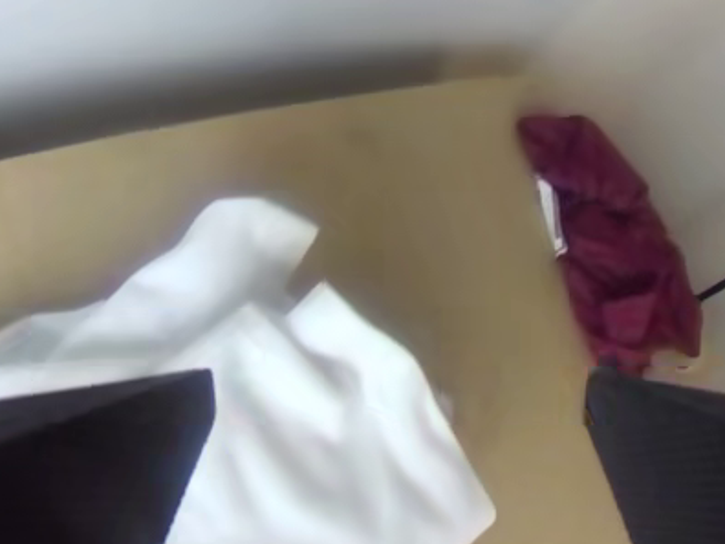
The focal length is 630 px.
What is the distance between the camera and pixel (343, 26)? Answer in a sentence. The camera is separated from pixel (343, 26) by 61.4 cm.
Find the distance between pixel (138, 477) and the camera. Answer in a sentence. From the viewpoint of this photo, pixel (138, 477) is 8.3 cm away.
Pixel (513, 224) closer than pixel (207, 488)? No
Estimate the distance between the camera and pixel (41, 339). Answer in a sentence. Looking through the camera, pixel (41, 339) is about 30.8 cm away.
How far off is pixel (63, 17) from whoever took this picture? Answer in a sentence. From the viewpoint of this photo, pixel (63, 17) is 39.6 cm away.
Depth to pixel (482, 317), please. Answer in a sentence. The image puts pixel (482, 317) at a depth of 48.6 cm.
